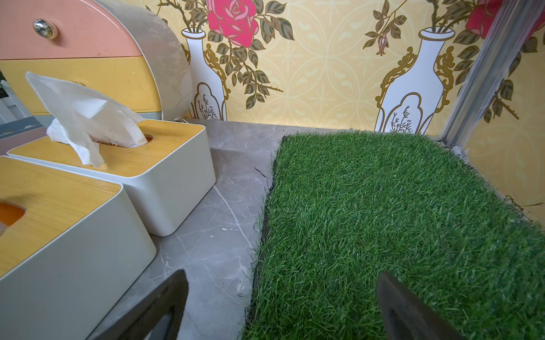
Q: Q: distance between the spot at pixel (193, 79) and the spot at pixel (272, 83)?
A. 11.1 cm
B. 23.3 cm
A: B.
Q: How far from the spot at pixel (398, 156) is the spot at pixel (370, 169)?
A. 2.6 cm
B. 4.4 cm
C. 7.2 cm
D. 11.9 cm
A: C.
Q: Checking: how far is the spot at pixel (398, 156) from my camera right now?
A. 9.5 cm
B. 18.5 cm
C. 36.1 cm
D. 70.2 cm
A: C.
